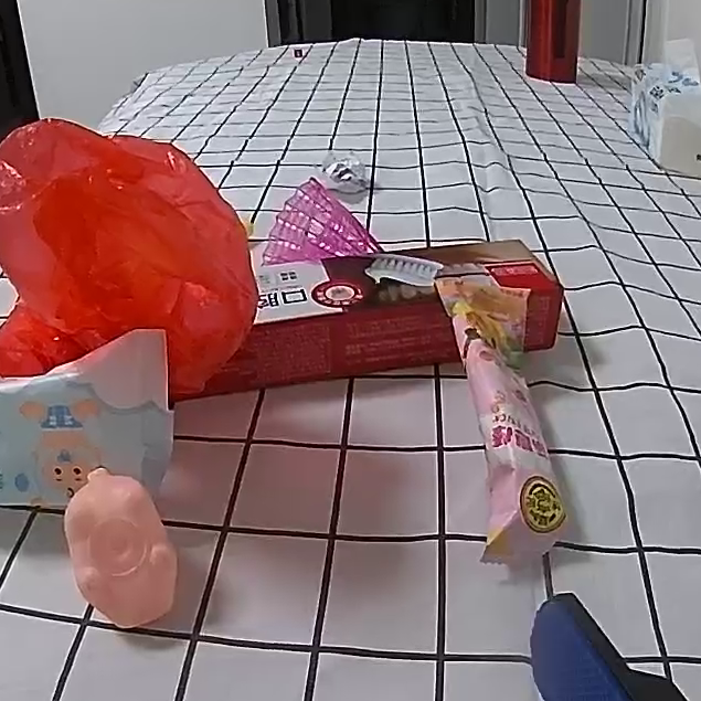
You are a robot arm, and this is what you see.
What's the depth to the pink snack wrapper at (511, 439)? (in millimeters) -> 223 mm
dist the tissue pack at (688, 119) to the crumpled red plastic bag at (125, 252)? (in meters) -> 0.55 m
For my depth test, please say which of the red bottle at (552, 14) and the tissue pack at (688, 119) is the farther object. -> the red bottle
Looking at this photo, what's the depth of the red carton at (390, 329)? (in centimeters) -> 29 cm
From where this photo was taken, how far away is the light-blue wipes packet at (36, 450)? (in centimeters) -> 23 cm
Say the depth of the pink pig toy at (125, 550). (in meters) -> 0.21 m
